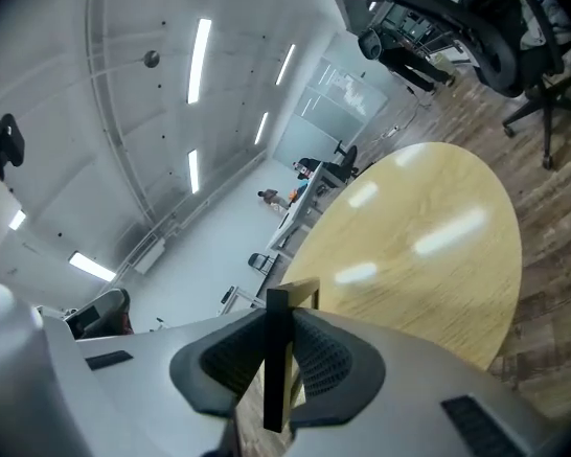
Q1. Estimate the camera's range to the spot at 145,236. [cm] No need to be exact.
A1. 277cm from the camera.

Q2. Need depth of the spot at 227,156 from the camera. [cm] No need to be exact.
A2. It's about 570cm away.

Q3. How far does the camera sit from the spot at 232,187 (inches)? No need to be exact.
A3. 221in or so.

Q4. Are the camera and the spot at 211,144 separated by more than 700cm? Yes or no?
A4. No.

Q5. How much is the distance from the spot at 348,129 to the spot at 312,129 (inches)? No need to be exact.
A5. About 52in, straight-line.

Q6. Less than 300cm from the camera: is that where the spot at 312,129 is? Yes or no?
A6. No.

